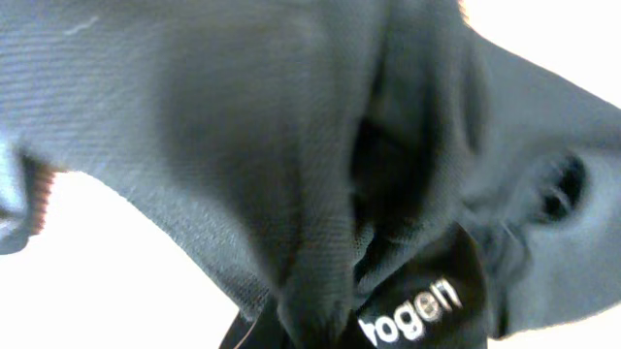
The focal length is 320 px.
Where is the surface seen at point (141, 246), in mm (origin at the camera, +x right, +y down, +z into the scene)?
(-112, 47, 205)

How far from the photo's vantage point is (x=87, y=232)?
19.6cm

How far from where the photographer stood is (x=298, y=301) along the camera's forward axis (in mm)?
75

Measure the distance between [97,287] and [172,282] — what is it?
1.94 inches

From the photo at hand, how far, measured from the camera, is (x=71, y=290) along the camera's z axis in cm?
21.1

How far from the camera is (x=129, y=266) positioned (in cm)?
21.0

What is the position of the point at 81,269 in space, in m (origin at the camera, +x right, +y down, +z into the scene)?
(-0.153, 0.062, 0.206)

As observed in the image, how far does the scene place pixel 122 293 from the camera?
0.217 metres

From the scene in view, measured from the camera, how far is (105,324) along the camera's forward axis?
226mm

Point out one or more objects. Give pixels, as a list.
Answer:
- black garment (244,127)
- label (408,310)

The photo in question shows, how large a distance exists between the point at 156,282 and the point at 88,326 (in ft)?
0.208

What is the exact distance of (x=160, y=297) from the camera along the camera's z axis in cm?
22.2

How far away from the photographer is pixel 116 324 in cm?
22.7

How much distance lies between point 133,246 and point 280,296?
6.66 inches

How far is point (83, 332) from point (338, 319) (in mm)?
249
